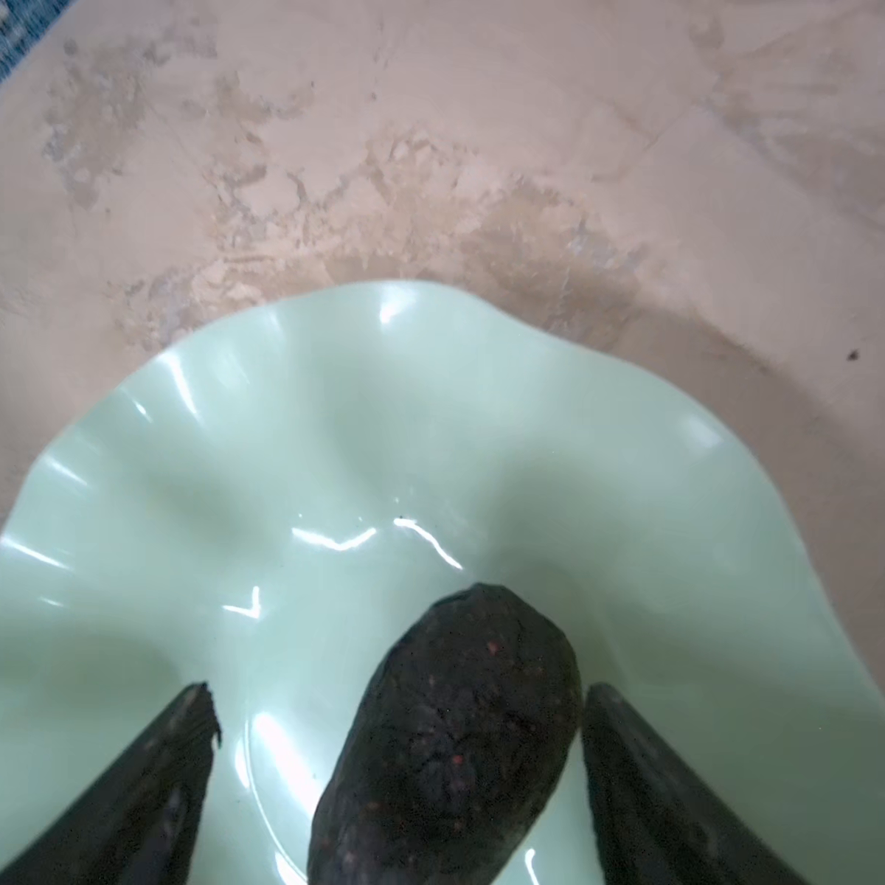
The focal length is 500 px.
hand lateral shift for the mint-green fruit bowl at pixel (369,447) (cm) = 0.7 to the left
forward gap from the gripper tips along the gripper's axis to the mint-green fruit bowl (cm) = 8.5
